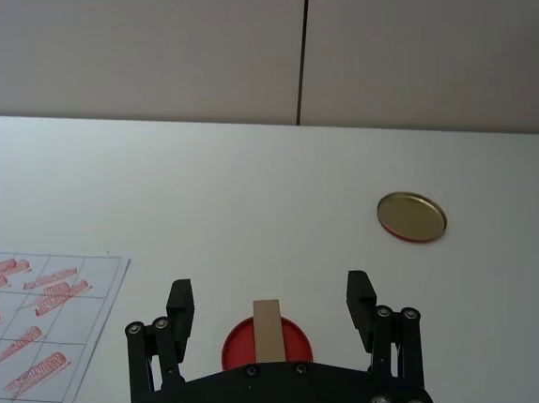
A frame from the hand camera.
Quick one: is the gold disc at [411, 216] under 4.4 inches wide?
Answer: yes
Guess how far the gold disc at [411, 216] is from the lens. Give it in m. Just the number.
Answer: 0.35
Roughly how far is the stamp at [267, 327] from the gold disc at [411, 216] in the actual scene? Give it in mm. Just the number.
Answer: 188
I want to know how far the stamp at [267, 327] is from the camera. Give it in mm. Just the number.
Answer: 237
